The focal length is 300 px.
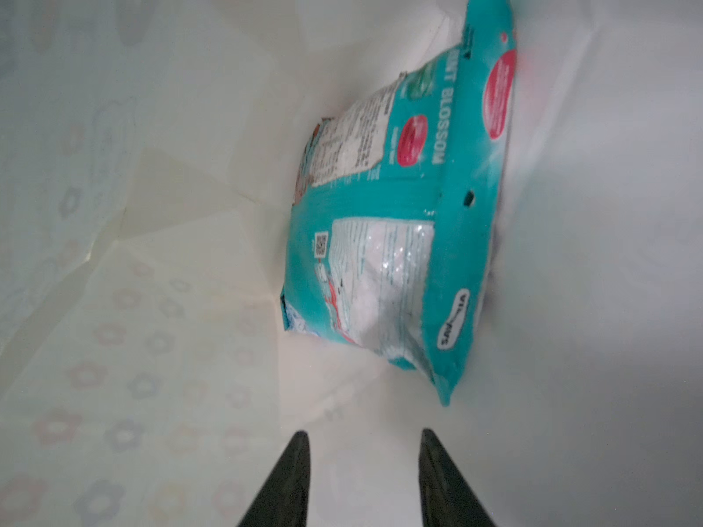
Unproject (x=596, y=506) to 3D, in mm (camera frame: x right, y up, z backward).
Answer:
(87, -81, -100)

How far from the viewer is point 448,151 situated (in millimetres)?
106

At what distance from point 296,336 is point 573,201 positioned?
186 mm

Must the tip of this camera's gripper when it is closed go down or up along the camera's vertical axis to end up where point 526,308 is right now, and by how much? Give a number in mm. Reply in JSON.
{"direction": "up", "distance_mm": 37}

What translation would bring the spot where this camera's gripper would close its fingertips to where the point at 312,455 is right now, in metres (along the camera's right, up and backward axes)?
(-0.028, -0.071, -0.110)

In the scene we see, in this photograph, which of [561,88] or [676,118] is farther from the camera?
[561,88]

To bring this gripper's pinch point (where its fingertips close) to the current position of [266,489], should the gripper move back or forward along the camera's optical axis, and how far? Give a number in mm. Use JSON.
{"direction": "back", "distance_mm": 24}

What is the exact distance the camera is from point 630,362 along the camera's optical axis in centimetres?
9.8

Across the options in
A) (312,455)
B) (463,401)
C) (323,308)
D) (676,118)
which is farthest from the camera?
(312,455)

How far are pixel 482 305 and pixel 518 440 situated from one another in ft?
0.175

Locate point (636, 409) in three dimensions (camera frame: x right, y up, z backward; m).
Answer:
(0.096, -0.046, -0.096)

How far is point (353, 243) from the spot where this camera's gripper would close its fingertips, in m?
0.074

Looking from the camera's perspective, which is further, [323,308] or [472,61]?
[323,308]

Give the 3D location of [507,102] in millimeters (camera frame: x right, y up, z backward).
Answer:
(60, 57, -115)

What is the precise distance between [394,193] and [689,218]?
0.092m

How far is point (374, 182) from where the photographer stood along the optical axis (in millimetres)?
127

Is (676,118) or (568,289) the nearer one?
(676,118)

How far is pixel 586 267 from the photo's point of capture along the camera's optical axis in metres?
0.107

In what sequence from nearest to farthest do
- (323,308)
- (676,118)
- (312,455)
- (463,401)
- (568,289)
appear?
(676,118) → (568,289) → (463,401) → (323,308) → (312,455)

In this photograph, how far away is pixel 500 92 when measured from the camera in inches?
4.30

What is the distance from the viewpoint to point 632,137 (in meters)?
0.097

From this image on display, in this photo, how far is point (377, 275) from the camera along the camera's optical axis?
125 mm

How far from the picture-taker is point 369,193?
0.422 feet

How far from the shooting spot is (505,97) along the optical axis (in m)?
0.112

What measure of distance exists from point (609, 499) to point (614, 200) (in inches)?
3.82

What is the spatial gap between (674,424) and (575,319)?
0.039 meters
